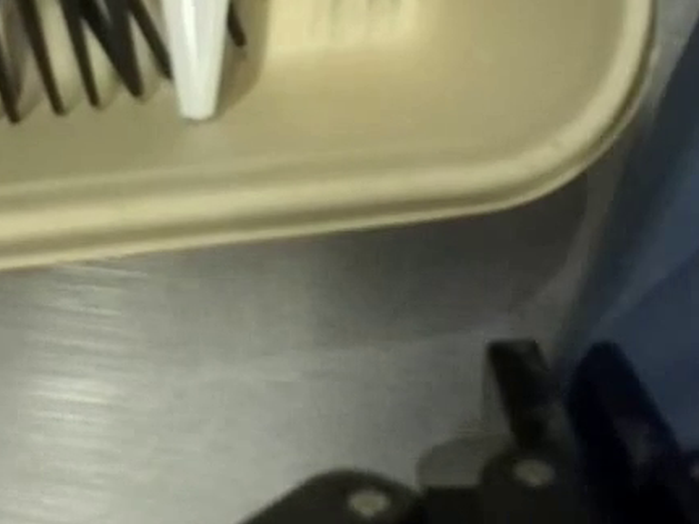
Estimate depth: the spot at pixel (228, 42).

7.4 inches

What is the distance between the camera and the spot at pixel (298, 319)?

8.2 inches

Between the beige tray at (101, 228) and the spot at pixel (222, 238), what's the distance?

0.6 inches

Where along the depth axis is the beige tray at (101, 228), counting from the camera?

5.9 inches

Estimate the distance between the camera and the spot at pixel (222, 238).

5.9 inches

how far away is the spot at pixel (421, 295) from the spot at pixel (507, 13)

2.1 inches

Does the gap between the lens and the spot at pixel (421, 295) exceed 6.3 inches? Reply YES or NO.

YES

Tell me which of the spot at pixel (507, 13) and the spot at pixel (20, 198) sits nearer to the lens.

the spot at pixel (20, 198)

